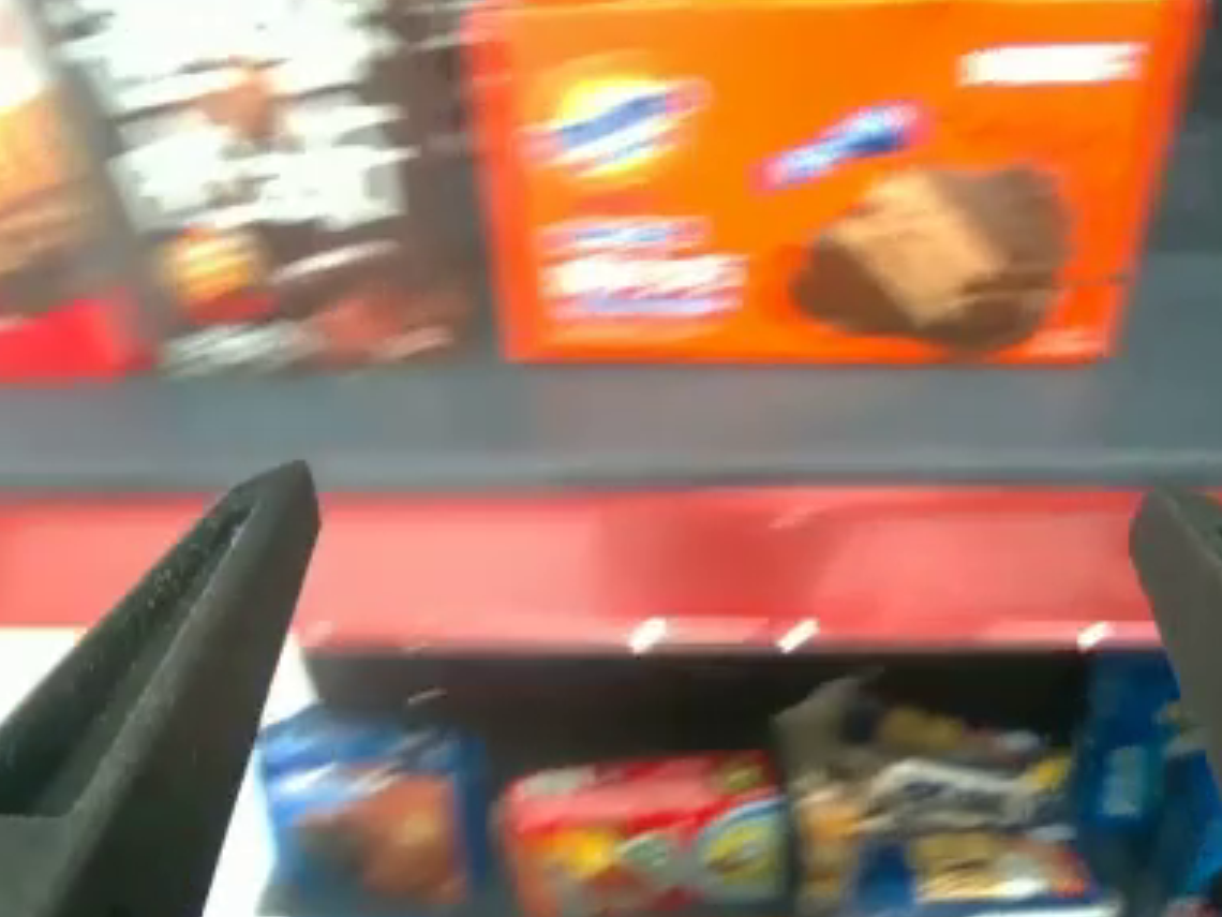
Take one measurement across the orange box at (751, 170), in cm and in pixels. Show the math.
Real size ≈ 17.4 cm
Endpoints: (487, 170), (1156, 170)
Size in the image = 1156 − 487 = 669 px
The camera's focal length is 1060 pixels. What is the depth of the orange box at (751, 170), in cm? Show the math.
Depth = focal length × real size / size in the image = 1060 × 17.4 / 669 = 27.6 cm
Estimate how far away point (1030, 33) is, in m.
0.253
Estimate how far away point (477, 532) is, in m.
0.270
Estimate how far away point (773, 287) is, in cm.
29.7
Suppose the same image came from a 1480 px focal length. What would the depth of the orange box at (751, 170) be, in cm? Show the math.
Depth = focal length × real size / size in the image = 1480 × 17.4 / 669 = 38.5 cm
